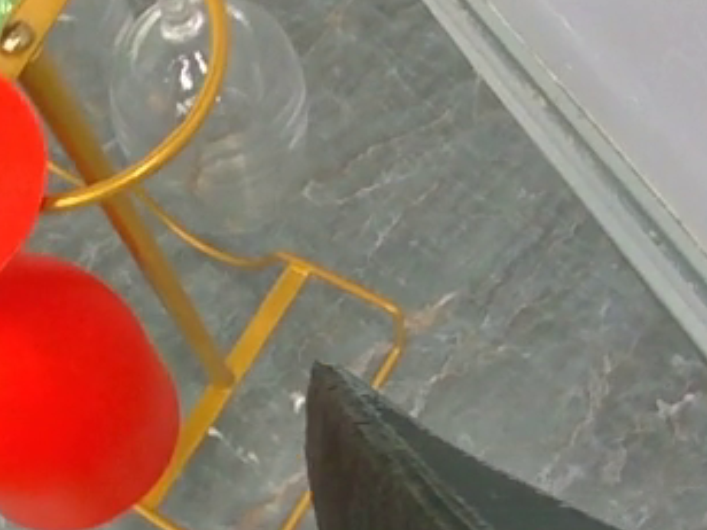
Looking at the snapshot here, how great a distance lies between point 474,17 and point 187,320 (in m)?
0.34

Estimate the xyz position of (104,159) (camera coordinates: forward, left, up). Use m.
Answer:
(0.284, 0.073, 0.031)

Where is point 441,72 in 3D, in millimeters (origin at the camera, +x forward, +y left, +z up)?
(616, -48, 115)

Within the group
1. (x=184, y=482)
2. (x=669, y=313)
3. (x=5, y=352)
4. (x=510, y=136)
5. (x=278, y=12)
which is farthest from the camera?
(x=278, y=12)

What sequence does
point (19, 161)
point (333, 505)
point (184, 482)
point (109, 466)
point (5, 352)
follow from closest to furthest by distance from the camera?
point (333, 505), point (19, 161), point (5, 352), point (109, 466), point (184, 482)

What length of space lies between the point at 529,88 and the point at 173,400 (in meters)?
0.36

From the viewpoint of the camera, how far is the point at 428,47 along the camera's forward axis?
0.62 m

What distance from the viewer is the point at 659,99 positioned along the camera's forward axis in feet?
1.86

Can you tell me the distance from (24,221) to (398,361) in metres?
0.36

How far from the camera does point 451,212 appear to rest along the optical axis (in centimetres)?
57.6

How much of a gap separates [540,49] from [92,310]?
1.409 ft

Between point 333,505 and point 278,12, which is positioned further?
point 278,12

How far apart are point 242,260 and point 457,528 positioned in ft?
1.57

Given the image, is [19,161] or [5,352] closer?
[19,161]

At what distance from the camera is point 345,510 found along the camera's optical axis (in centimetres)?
12.5

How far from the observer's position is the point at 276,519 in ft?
1.66

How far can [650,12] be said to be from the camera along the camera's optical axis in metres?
0.54

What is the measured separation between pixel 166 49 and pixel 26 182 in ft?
0.40

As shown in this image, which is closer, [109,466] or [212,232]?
[109,466]

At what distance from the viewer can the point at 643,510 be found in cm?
50.5

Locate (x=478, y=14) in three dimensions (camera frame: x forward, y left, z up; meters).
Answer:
(0.654, -0.073, 0.156)

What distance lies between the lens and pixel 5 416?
271mm

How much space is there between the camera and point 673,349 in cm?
54.0
